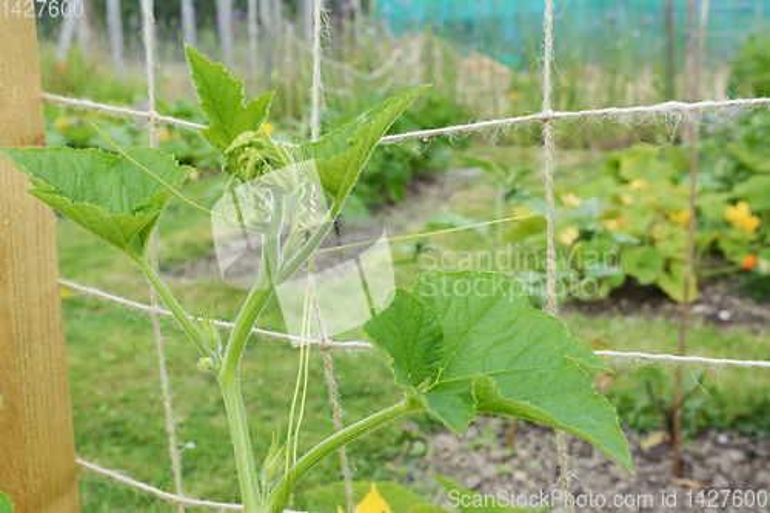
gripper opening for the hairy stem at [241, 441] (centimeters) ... 1
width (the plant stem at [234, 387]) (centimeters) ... 1
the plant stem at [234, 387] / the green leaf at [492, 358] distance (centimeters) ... 17
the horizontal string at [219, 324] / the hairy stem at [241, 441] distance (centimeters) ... 21
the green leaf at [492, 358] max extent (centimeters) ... 17
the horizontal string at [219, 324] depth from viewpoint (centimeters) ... 86
